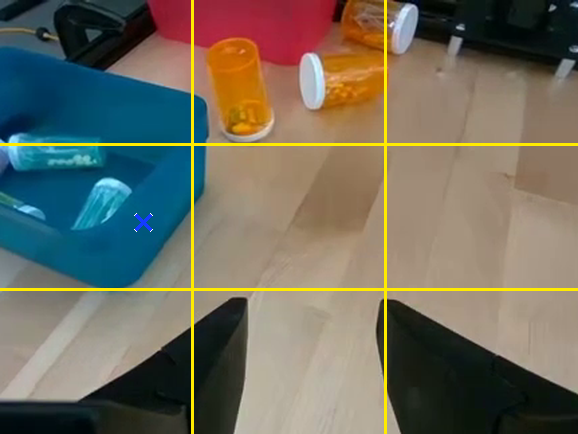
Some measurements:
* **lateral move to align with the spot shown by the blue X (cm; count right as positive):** -9
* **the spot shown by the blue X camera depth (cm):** 25
